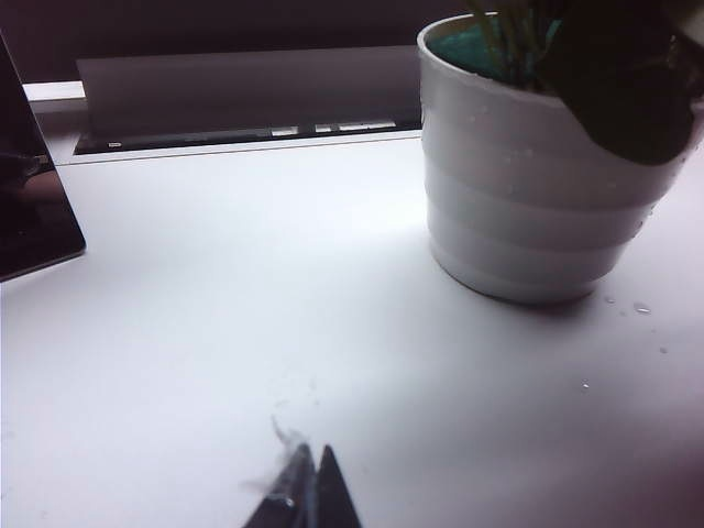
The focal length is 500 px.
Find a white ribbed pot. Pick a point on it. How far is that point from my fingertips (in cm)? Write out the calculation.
Where the fingertips would meet: at (312, 465), depth ≈ 9.5 cm
White ribbed pot: at (536, 209), depth ≈ 24.9 cm
Ahead = object depth - fingertip depth = 24.9 - 9.5 = 15.4 cm
Right of the fingertips ≈ 9.6 cm
Down from the fingertips ≈ -6.6 cm
Straight-line distance = √(ahead² + right² + down²) = √(15.4² + 9.6² + (-6.6)²) = 19.3 cm
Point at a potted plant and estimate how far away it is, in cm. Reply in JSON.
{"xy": [546, 184], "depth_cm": 23.7}
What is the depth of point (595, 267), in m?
0.28
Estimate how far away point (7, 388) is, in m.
0.24
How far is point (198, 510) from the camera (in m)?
0.20
